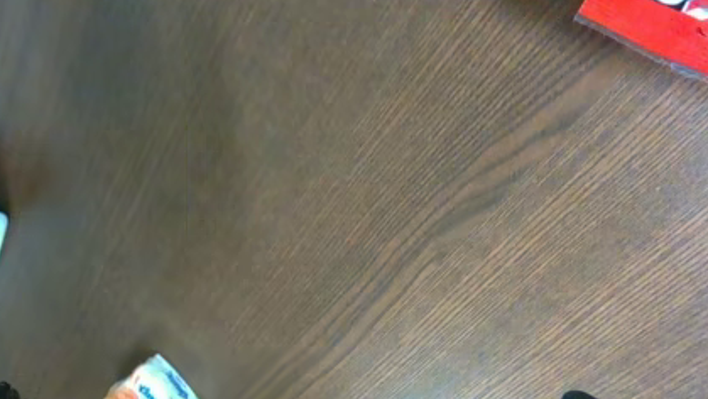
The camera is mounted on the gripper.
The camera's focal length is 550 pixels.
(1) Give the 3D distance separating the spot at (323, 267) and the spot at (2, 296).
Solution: 32.6 cm
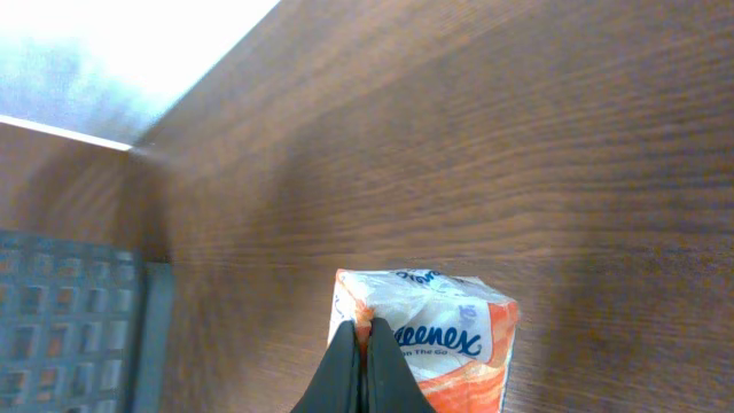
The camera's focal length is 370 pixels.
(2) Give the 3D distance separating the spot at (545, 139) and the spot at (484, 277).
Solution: 6.1 cm
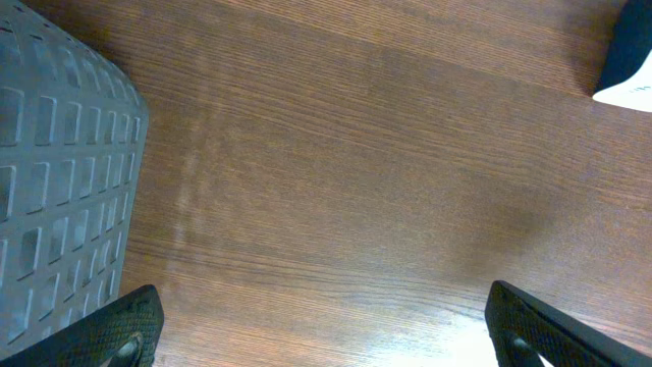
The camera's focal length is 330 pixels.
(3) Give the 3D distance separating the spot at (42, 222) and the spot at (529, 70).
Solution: 43.8 cm
